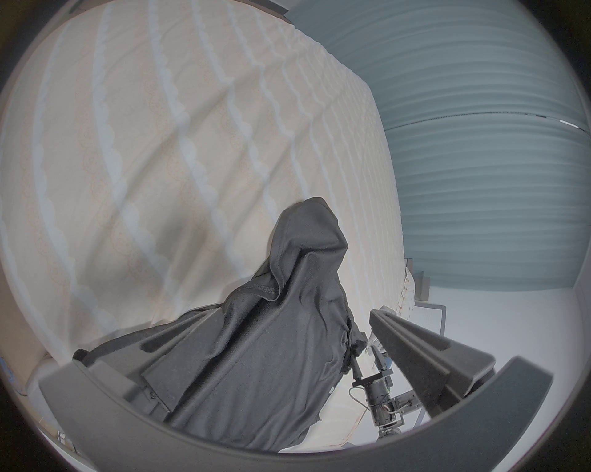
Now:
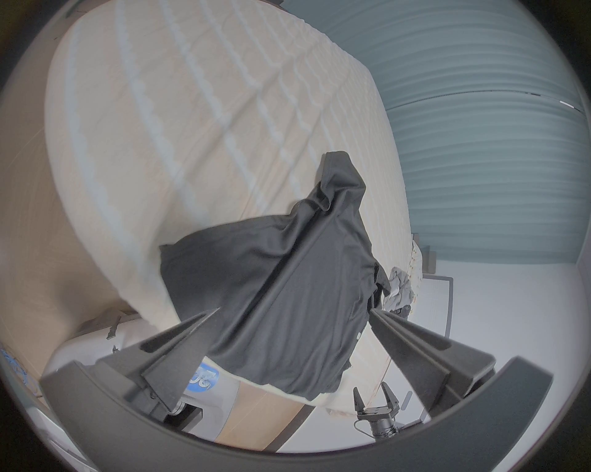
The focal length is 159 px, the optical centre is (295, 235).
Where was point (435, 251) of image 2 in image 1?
[429, 277]
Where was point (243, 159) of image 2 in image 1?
[149, 241]
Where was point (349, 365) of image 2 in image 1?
[318, 419]
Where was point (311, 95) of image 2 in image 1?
[280, 119]
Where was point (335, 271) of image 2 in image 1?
[298, 345]
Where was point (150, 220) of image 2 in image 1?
[65, 322]
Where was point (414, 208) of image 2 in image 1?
[410, 234]
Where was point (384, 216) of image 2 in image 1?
[374, 257]
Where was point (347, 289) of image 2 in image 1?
[316, 356]
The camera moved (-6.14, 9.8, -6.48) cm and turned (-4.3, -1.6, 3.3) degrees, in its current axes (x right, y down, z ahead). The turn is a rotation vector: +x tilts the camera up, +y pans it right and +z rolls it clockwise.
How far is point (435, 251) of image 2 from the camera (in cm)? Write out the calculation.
Same point in image 1: (429, 277)
Lens distortion: too large to triangulate
Depth ~ 154.0 cm
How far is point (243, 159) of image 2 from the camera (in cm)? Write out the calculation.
Same point in image 1: (149, 241)
Lens distortion: too large to triangulate
Depth ~ 17.9 cm
